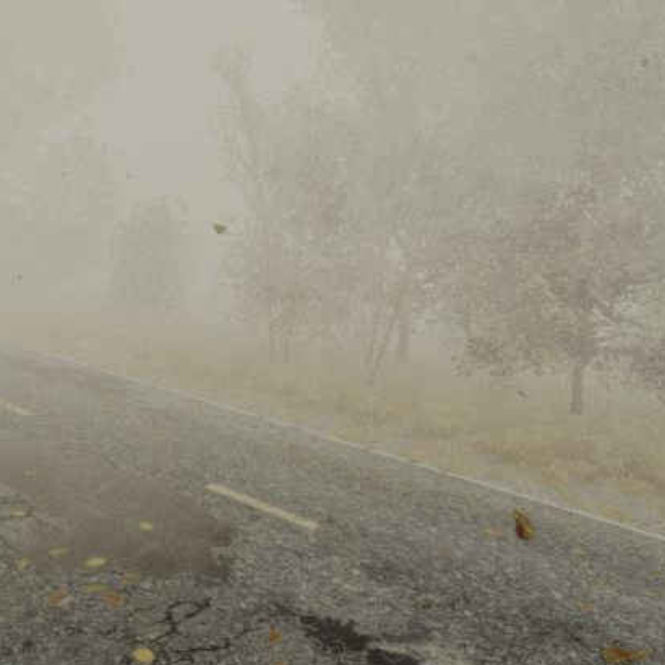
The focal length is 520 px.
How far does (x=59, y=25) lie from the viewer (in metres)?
24.4

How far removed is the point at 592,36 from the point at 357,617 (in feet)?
48.7

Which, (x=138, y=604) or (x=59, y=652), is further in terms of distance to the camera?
(x=138, y=604)

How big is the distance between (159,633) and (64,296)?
26.6 metres

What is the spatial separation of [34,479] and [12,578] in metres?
1.84

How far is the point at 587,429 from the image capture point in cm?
1403

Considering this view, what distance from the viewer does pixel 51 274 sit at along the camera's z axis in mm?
24486

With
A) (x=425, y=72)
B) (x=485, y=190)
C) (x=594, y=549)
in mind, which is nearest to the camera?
(x=594, y=549)

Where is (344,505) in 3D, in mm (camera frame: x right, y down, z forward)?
(128, 2069, 6784)

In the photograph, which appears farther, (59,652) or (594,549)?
(594,549)

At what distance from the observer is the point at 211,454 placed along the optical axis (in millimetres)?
7705

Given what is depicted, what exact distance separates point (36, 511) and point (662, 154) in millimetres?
16563

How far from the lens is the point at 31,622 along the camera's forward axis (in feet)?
13.1

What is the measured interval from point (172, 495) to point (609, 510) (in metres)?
6.58

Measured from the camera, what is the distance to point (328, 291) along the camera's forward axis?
17295 millimetres

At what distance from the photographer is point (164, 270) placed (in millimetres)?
20778

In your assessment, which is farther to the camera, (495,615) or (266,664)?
(495,615)

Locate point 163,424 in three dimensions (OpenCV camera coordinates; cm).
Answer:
(-281, 145, 873)

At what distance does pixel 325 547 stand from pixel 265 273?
464 inches

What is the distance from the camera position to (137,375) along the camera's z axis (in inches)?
501

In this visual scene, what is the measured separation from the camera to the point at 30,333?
15895 millimetres

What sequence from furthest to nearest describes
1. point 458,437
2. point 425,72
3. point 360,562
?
1. point 425,72
2. point 458,437
3. point 360,562

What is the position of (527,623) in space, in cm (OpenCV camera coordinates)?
(167, 246, 498)
